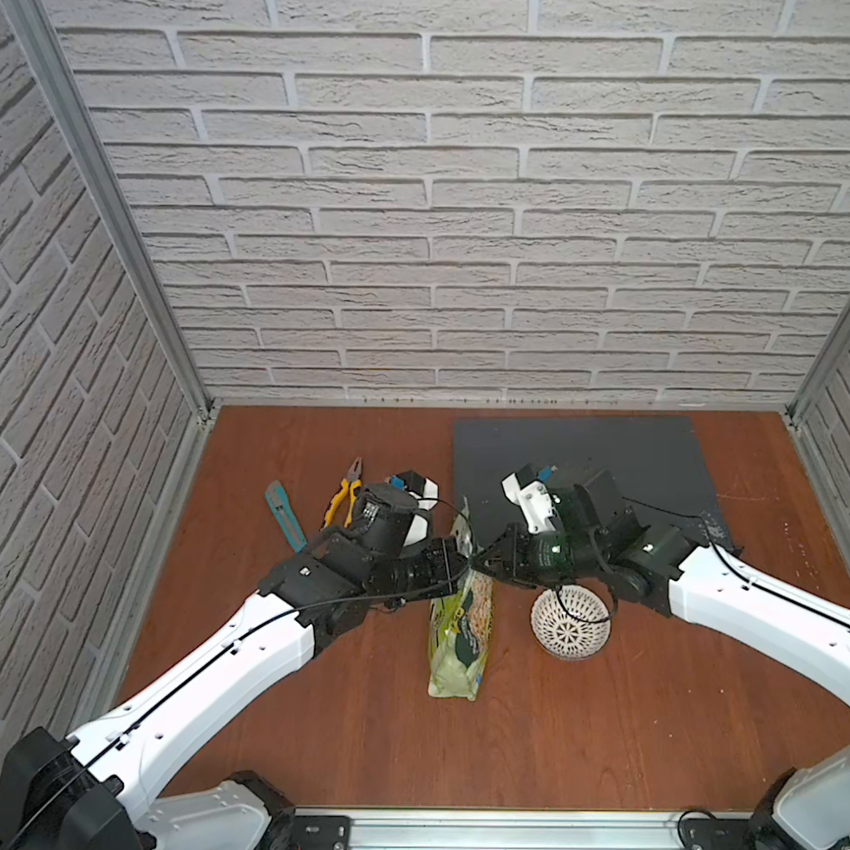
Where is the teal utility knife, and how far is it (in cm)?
(283, 506), 106.5 cm
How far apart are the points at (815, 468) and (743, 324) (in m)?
0.322
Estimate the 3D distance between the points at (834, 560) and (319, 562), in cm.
83.9
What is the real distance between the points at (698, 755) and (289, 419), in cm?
89.4
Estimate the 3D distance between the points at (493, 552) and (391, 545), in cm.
19.4
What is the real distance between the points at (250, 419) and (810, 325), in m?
1.053
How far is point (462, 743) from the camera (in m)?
0.835
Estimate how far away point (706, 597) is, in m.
0.546
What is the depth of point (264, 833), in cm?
64.4
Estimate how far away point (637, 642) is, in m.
0.928
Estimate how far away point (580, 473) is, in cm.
64.5
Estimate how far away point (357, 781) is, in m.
0.815
